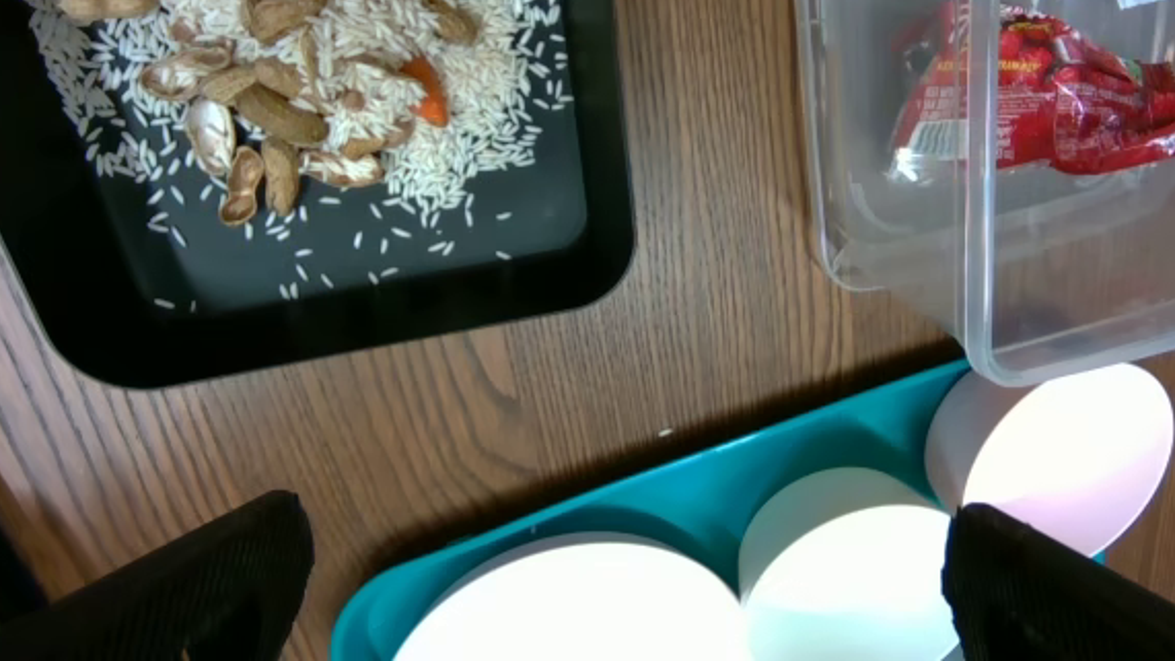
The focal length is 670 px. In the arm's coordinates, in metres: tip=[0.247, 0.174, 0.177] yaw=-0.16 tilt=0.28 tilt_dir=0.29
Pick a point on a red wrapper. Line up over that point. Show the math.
Red wrapper: pixel (1095, 108)
Going straight down, the gripper lands at: (509, 228)
Error right in the image ≈ 0.247 m
Error up in the image ≈ 0.047 m
Image right, in the arm's axes = (cos(yaw), sin(yaw)) = (cos(-0.16), sin(-0.16)) = (0.987, -0.159)
Image up, in the arm's axes = (-sin(yaw), cos(yaw)) = (0.159, 0.987)
Move = error right * image right + error up * image up = 0.247 * (0.987, -0.159) + 0.047 * (0.159, 0.987) = (0.251, 0.007) m
New position = tip + move = (0.247, 0.174) + (0.251, 0.007) = (0.498, 0.181) m
Length of the move = sqrt(0.251^2 + 0.007^2) = 0.251 m
Lined up already (within 0.02 m)? 0.251 >= 0.02, so no
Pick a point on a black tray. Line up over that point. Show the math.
Black tray: pixel (95, 266)
Going straight down, the gripper lands at: (509, 228)
Error right in the image ≈ -0.138 m
Error up in the image ≈ -0.003 m
Image right, in the arm's axes = (cos(yaw), sin(yaw)) = (cos(-0.16), sin(-0.16)) = (0.987, -0.159)
Image up, in the arm's axes = (-sin(yaw), cos(yaw)) = (0.159, 0.987)
Move = error right * image right + error up * image up = -0.138 * (0.987, -0.159) + (-0.003) * (0.159, 0.987) = (-0.137, 0.019) m
New position = tip + move = (0.247, 0.174) + (-0.137, 0.019) = (0.110, 0.193) m
Length of the move = sqrt((-0.137)^2 + 0.019^2) = 0.138 m
Lined up already (within 0.02 m)? 0.138 >= 0.02, so no
